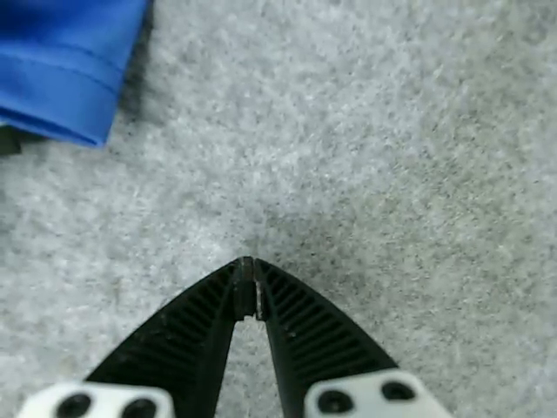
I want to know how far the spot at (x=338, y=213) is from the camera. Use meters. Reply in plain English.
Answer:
I'd say 0.142 metres.
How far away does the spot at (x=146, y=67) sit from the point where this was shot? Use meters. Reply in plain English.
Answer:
The depth is 0.127 metres.
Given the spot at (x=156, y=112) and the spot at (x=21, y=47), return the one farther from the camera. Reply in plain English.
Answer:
The spot at (x=156, y=112) is deeper.
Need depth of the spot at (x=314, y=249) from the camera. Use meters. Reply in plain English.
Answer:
0.145 metres or so.
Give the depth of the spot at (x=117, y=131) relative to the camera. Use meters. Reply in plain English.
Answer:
0.131 metres or so.
